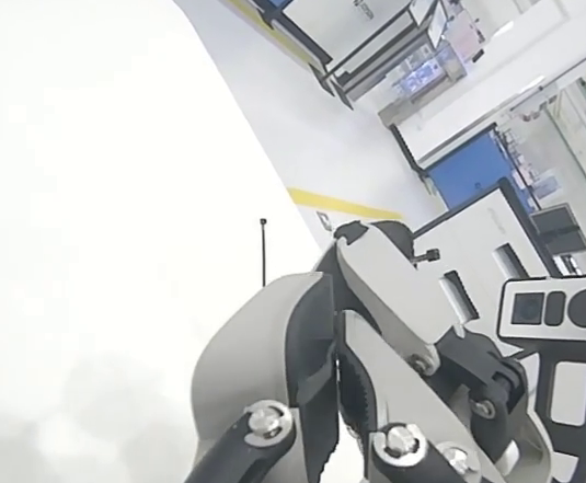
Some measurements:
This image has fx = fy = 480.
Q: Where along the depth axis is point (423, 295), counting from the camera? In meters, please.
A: 0.159m
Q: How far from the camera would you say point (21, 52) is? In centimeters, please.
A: 34.8cm
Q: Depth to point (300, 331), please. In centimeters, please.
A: 10.7cm
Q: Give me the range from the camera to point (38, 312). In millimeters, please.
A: 257mm
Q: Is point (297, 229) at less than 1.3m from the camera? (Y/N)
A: Y
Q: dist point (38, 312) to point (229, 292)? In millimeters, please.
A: 170mm
